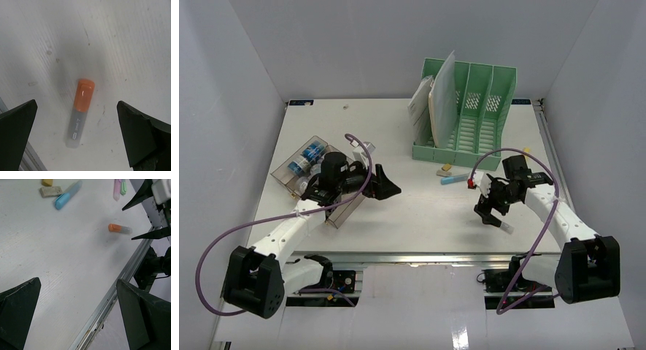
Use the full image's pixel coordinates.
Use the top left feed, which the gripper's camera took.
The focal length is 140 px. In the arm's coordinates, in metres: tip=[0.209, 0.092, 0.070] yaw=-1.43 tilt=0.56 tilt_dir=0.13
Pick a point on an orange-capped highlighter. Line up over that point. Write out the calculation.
Orange-capped highlighter: pixel (80, 114)
Going straight down, the gripper lands at: (77, 88)
Gap right in the picture: about 0.004 m
Gap up in the picture: about -0.039 m
Picture right, in the arm's axes = (cos(yaw), sin(yaw)) = (cos(-1.43), sin(-1.43)) = (0.140, -0.990)
Picture up, in the arm's axes = (-sin(yaw), cos(yaw)) = (0.990, 0.140)
Move = gap right * picture right + gap up * picture up = 0.004 * (0.140, -0.990) + (-0.039) * (0.990, 0.140) = (-0.038, -0.009) m
Goal = tip + move = (0.209, 0.092) + (-0.038, -0.009) = (0.171, 0.083) m
Distance to move = sqrt((-0.038)^2 + (-0.009)^2) = 0.039 m
Lined up already (within 0.02 m)? 0.039 >= 0.02, so no
